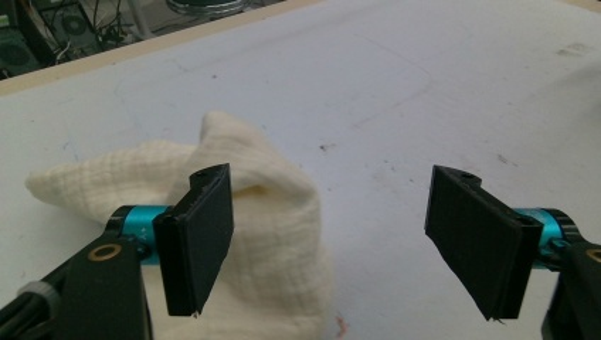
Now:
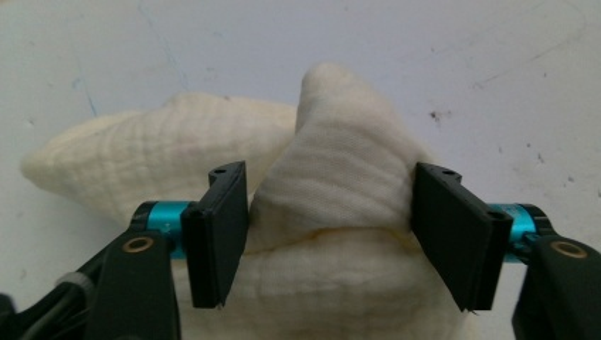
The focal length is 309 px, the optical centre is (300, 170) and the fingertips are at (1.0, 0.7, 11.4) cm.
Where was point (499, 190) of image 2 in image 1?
[363, 191]
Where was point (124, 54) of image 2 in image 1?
[102, 123]
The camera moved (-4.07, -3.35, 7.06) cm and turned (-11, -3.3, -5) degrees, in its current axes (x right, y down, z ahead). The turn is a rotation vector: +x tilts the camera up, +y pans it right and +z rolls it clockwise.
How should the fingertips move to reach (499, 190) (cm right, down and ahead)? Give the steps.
Same point in image 1: (363, 191)
Lens distortion: small
Without the rotation = (363, 191) rotated by (11, 3.3, 5) degrees = (383, 138)
Parallax in x = 383 - 499 = -116 px
Pixels from centre = 383 - 300 = 83 px
Depth = (focal length * move right - pixels from centre * move ahead) / parallax = (309 * (-4.07) - 83 * 7.06) / (-116) = (-1257.63 - 585.98) / (-116) = -1843.61 / (-116) = 15.9 cm
Right of the camera = (x - centre x) * depth / focal length = (499 - 300) * 15.9 / 309 = 10.2 cm
Down from the camera = (y - centre y) * depth / focal length = (190 - 170) * 15.9 / 309 = 1.0 cm
Offset = (right, down, depth) - fingertips = (10.2, 1.0, 15.9) - (1.0, 0.7, 11.4) = (9.2, 0.3, 4.5) cm
If I closed now, would that point be between the fingertips? no
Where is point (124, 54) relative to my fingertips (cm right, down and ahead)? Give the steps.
Same point in image 1: (102, 123)
Lens distortion: small
Without the rotation = (102, 123) rotated by (11, 3.3, 5) degrees = (124, 45)
Parallax in y = 45 - 54 = -9 px, too small to triangulate
Estimated depth ~ 20.6 cm
Right of the camera ~ -11.9 cm
Down from the camera ~ -7.8 cm
Offset = (right, down, depth) - fingertips = (-11.9, -7.8, 20.6) - (1.0, 0.7, 11.4) = (-12.9, -8.5, 9.2) cm
If I closed now, would that point be between the fingertips? no
